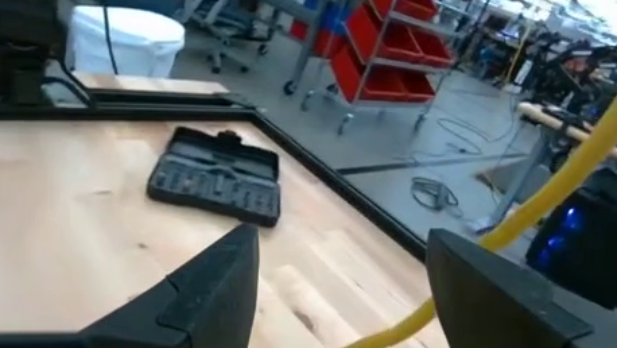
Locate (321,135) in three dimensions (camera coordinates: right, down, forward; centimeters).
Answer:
(8.8, -27.0, 305.9)

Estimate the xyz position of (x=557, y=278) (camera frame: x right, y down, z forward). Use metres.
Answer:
(1.329, 0.558, 2.333)

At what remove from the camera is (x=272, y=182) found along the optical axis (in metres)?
0.584

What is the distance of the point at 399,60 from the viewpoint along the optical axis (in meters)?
3.242

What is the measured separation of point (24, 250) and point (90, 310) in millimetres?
88

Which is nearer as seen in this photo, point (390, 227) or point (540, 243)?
point (390, 227)

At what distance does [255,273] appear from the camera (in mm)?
99

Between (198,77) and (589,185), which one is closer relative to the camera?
(589,185)

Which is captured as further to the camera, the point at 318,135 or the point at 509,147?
the point at 509,147

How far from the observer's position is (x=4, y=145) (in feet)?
1.593

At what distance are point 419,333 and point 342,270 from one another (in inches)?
4.16

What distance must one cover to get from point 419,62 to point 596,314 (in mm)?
3557

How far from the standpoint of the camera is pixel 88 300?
348 mm

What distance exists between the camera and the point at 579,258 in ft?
7.339

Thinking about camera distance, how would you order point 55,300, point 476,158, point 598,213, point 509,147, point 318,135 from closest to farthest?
point 55,300
point 598,213
point 318,135
point 476,158
point 509,147

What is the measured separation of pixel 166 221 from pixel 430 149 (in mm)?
3388

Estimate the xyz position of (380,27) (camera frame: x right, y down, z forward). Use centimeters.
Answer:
(49.8, -101.4, 301.3)

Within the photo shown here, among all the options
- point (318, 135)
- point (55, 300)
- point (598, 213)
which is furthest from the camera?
point (318, 135)

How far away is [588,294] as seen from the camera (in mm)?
2232

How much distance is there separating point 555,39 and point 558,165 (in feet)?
9.184

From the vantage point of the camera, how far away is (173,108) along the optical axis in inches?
27.03

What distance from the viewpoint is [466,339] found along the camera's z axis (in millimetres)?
86

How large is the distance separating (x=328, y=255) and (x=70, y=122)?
384 millimetres
